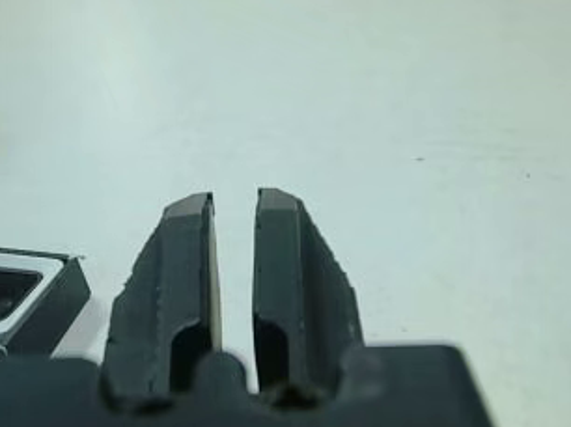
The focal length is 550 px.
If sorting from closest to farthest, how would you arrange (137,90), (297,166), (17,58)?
(297,166) < (137,90) < (17,58)

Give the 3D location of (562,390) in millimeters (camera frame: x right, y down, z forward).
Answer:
(84, 54, 176)

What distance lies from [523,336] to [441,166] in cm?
11.0

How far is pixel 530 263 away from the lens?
0.730 ft

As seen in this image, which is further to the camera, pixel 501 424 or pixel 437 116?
pixel 437 116

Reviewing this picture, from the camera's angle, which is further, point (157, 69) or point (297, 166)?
point (157, 69)

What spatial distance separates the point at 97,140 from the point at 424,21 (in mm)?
272

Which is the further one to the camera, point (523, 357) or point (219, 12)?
point (219, 12)

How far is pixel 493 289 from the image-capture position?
0.21 metres

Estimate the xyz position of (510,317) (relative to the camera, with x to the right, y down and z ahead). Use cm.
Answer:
(7.8, 3.7, 20.1)

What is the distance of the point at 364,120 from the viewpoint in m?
0.33

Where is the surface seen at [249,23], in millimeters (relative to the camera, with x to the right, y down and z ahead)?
(-32, -167, 490)

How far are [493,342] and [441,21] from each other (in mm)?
321

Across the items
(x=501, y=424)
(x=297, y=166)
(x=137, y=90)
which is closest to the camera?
(x=501, y=424)

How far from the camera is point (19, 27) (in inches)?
21.93

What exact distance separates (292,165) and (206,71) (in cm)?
15.4

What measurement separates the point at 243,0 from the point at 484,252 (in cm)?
40.6

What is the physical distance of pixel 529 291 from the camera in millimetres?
211

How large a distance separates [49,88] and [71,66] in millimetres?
44

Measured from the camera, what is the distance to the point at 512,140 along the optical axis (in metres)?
0.30

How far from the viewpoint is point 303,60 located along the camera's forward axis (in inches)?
16.17

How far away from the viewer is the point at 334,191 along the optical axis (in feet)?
0.90

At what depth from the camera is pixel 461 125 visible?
1.026 feet
